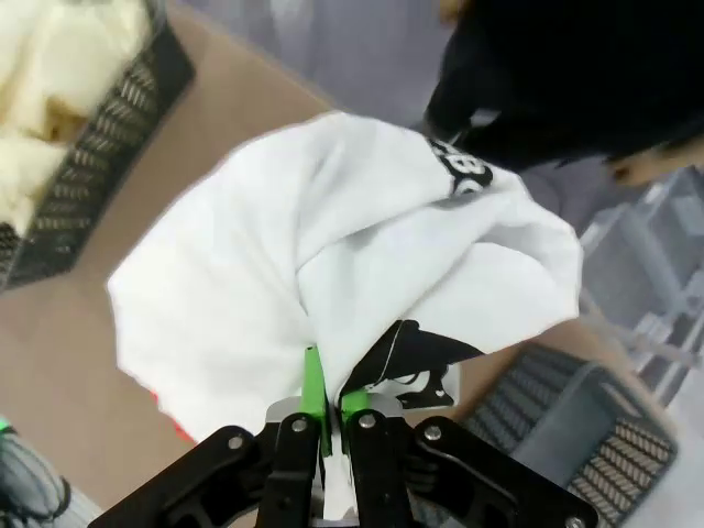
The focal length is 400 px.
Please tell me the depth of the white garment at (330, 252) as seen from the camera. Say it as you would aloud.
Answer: Five inches.
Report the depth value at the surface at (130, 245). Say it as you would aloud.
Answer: Fifteen inches.
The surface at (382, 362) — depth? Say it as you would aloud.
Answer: Five inches.
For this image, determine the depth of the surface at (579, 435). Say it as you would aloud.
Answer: Seventeen inches.
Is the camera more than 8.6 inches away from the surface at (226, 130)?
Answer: Yes.
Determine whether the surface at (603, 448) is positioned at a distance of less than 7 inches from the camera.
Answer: No.
